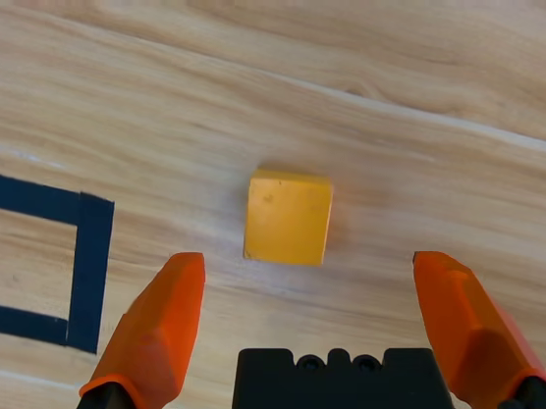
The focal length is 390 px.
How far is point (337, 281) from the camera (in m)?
0.229
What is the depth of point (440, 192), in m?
0.213
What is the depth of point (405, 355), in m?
0.081
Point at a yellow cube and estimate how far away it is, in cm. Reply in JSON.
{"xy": [289, 206], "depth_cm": 17.8}
